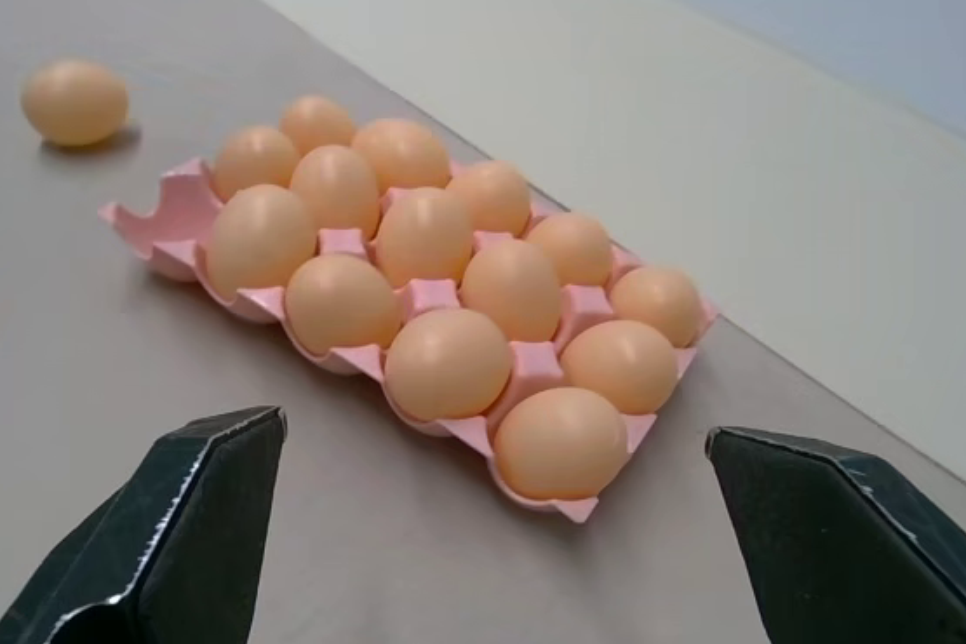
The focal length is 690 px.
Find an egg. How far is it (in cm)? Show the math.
Location: (73, 100)
Endpoints: (74, 60), (74, 145)
Apparent size = 145 - 60 = 85 px
True size ≈ 4.1 cm
Distance = focal length · true size / apparent size = 690 · 4.1 / 85 = 33.3 cm
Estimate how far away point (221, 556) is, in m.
0.074
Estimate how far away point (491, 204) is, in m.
0.304
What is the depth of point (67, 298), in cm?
28.5
